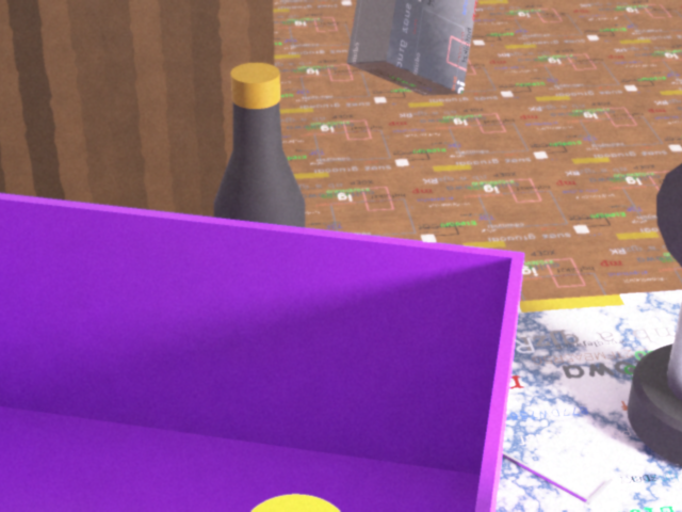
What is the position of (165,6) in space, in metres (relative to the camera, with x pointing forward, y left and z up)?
(2.168, 0.312, 0.442)

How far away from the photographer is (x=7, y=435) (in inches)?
31.79

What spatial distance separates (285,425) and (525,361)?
19.7 centimetres

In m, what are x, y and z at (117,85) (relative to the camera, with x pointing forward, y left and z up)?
(2.238, 0.410, 0.312)

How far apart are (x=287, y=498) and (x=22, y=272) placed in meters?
0.46

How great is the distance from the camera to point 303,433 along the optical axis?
792 mm

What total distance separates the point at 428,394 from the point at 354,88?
227.0 centimetres

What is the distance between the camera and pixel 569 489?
2.528ft

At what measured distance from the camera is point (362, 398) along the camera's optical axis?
0.77 meters

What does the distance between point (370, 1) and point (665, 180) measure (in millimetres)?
257

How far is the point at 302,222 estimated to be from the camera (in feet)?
2.60

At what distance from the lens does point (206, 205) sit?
240.0 centimetres

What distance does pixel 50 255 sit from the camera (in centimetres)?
75.3

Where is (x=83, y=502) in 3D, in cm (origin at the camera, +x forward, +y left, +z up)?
(75.6, 16.0, -15.3)

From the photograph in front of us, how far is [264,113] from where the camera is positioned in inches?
29.42

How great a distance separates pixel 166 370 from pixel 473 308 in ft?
0.68

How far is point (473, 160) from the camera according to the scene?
8.756ft

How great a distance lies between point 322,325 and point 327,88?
2272mm
